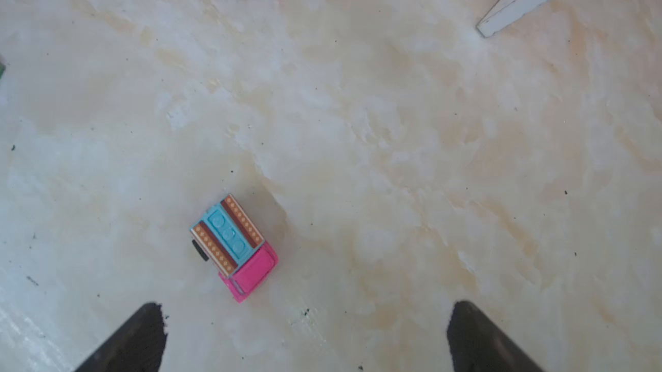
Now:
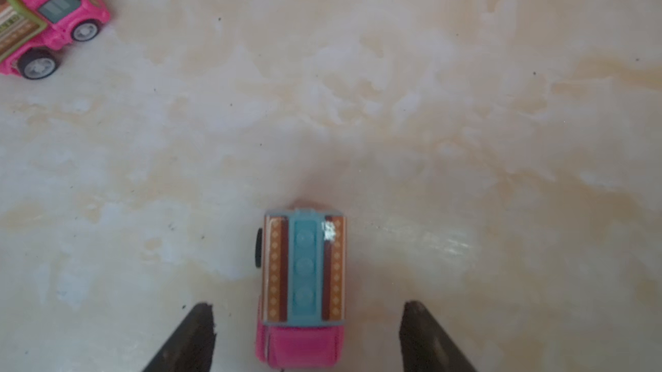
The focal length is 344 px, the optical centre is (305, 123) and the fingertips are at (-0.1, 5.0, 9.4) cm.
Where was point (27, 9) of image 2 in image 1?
out of view
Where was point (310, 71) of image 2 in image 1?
[364, 103]
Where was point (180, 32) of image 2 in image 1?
[311, 31]
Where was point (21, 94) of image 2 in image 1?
out of view
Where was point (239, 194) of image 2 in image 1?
[293, 136]
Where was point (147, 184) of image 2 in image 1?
[249, 94]
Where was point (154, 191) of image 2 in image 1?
[251, 101]
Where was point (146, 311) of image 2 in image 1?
[211, 159]
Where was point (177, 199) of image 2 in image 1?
[260, 114]
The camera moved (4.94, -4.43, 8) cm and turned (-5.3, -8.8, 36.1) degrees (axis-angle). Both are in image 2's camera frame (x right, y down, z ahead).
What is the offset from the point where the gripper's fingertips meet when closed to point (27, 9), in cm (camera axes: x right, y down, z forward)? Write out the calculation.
Match in image 1: out of view, so can't triangulate
Depth ~ 12.2 cm
Right of the camera ~ -9.9 cm
Down from the camera ~ -3.8 cm
From the fingertips = (right, down, depth) - fingertips = (-9.9, -3.8, 12.2) - (-0.1, 5.0, 9.4) = (-9.8, -8.8, 2.8) cm
Would closing now pinch that exact spot? no
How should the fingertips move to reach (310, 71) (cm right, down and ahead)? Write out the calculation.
Match in image 1: (364, 103)
Lens distortion: small
Corrected for the turn = (364, 103) rotated by (5.3, 8.8, -36.1) degrees = (383, 22)
Parallax in x = 383 - 310 = 73 px
Pixels from centre = 383 - 305 = 78 px
Depth = (focal length * move right - pixels from centre * move ahead) / parallax = (344 * 4.94 - 78 * 8) / 73 = (1699.36 - 624) / 73 = 1075.36 / 73 = 14.7 cm
Right of the camera = (x - centre x) * depth / focal length = (310 - 305) * 14.7 / 344 = 0.2 cm
Down from the camera = (y - centre y) * depth / focal length = (71 - 123) * 14.7 / 344 = -2.2 cm
From the fingertips = (right, down, depth) - fingertips = (0.2, -2.2, 14.7) - (-0.1, 5.0, 9.4) = (0.3, -7.2, 5.3) cm
Would closing now pinch that exact spot? no
